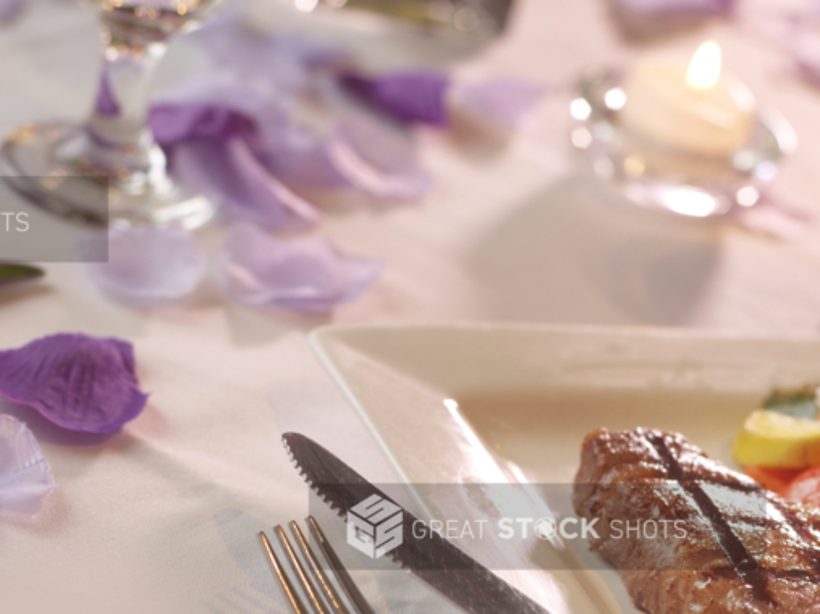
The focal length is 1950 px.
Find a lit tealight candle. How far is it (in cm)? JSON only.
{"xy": [688, 102], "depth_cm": 67.1}
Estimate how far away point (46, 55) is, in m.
0.650
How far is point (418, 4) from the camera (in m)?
0.747
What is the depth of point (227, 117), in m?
0.610
